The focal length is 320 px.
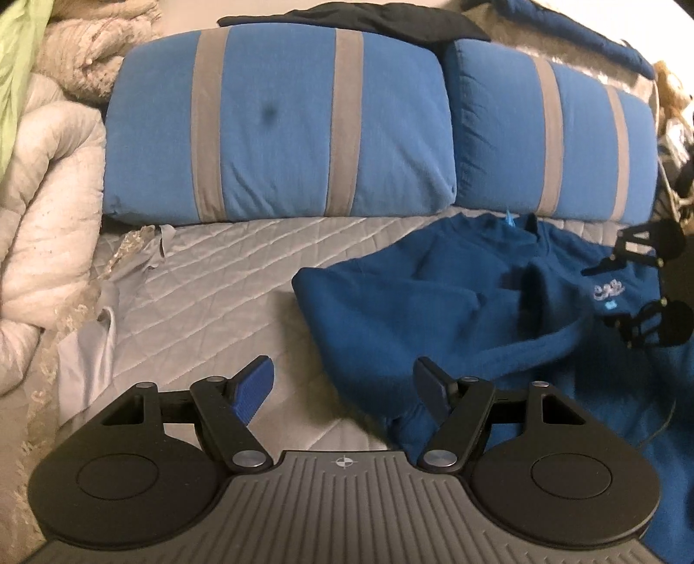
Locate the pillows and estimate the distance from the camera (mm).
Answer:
(278, 126), 393 mm

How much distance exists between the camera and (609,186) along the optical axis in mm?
460

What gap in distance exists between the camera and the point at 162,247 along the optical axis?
15.48 inches

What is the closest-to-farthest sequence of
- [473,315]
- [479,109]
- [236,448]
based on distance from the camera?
[236,448] → [473,315] → [479,109]

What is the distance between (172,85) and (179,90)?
0.053 feet

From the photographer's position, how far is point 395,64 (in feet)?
1.311

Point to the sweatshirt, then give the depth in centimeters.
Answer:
(434, 304), 28.1 centimeters

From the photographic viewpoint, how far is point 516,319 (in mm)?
276

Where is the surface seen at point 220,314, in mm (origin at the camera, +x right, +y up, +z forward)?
(-128, -26, 316)

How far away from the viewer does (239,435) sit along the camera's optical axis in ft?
0.223

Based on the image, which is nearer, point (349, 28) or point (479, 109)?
point (349, 28)

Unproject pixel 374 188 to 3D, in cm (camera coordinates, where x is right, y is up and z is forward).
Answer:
(4.6, 14.8, 45.6)

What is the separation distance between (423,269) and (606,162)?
0.507 m

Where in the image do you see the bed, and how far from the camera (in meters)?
(226, 269), 0.382 meters

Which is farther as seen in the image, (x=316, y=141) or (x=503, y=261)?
(x=316, y=141)

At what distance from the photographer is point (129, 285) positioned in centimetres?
33.2

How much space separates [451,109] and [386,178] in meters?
0.176

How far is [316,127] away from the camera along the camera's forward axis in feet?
1.322

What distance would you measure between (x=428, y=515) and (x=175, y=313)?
33.4 cm

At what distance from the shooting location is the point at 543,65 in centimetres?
40.0
